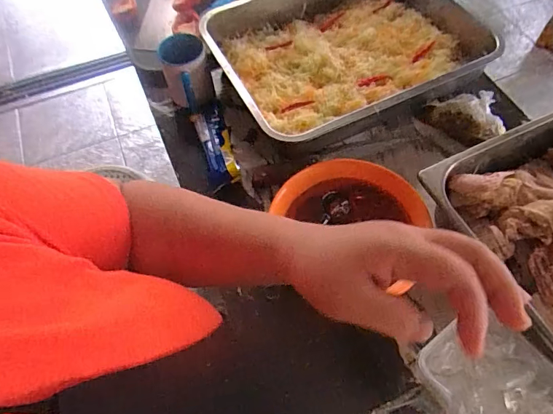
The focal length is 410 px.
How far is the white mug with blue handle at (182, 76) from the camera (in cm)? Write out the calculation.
Endpoints: (176, 33), (197, 110)
Real span: about 13.8 cm
Span in the image = sqrt((197 - 176)^2 + (110 - 33)^2) = 80 px
Distance from the camera = focal length * real span / span in the image = 410 * 13.8 / 80 = 70.7 cm
